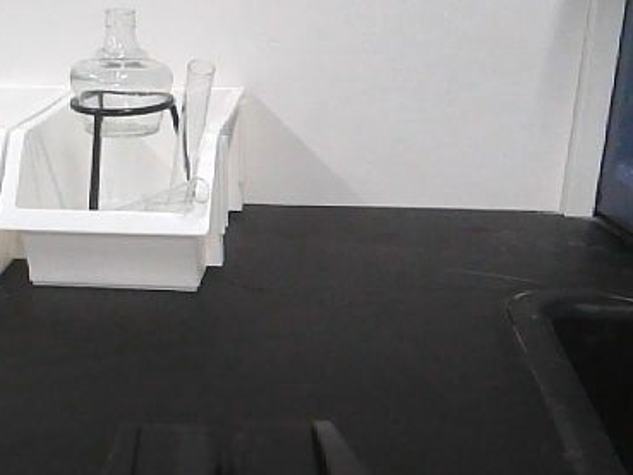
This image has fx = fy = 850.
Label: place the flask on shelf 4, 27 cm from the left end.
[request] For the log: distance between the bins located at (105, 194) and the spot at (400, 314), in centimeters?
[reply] 23.5
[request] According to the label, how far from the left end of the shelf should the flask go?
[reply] It should go 27 cm from the left end.
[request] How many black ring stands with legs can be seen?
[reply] There is one black ring stand.
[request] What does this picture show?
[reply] It shows clear glassware and a black stand in a white plastic bin on a dark countertop.
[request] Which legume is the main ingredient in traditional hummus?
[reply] Chickpeas
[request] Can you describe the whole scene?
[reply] A dark countertop runs along a white wall, with a white plastic bin at the left holding clear glassware and a black ring stand. A black basin is set into the counter at the right. Dark gripper parts show at the bottom edge.
